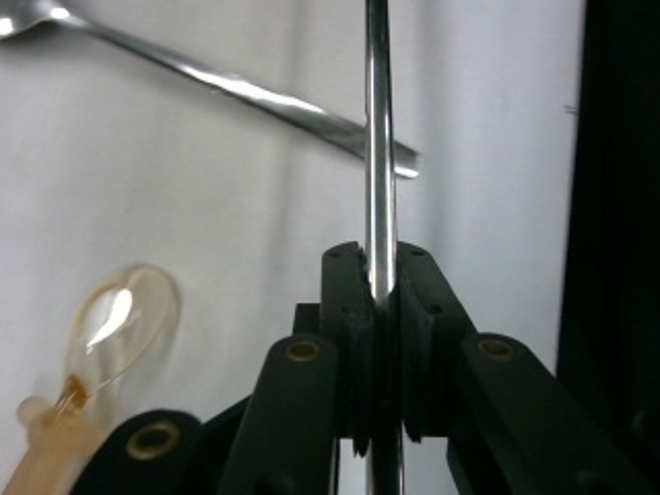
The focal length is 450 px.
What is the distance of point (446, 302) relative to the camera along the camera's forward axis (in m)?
0.081

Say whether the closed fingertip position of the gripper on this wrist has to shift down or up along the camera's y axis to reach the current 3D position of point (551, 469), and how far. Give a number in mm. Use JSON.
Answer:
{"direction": "down", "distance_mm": 16}

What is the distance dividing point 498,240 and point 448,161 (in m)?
0.030

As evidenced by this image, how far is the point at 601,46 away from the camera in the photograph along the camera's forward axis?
15.3 centimetres

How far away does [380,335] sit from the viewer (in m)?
0.089

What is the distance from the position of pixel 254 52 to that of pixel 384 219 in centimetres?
8.8

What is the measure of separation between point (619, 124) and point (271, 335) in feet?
0.475

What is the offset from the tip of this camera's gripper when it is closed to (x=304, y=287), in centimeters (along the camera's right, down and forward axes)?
(-1.9, 0.5, 3.0)

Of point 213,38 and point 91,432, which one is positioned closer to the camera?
point 91,432

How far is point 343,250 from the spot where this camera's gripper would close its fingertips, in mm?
12

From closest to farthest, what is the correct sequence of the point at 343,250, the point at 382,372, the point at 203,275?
1. the point at 382,372
2. the point at 343,250
3. the point at 203,275

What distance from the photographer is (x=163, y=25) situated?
0.163m

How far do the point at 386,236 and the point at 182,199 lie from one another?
0.262ft

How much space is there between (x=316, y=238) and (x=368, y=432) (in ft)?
0.249

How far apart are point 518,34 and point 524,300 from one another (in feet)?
0.289

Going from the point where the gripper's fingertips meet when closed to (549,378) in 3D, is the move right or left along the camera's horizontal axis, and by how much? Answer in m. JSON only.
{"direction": "right", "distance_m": 0.020}

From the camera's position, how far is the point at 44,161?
161 millimetres

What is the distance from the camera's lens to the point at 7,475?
14.6 cm

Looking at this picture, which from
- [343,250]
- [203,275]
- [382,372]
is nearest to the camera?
[382,372]

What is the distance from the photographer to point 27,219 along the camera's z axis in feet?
0.519

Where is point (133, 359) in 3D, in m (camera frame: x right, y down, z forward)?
(-0.064, 0.037, 0.146)

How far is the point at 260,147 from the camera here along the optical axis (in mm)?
152

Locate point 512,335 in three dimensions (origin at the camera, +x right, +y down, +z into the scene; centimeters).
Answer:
(5.6, 2.7, 13.5)

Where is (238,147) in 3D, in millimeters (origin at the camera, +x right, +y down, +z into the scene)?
(-31, -34, 153)

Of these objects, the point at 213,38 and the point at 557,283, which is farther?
the point at 213,38

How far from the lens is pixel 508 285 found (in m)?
0.137

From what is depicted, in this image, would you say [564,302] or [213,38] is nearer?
[564,302]
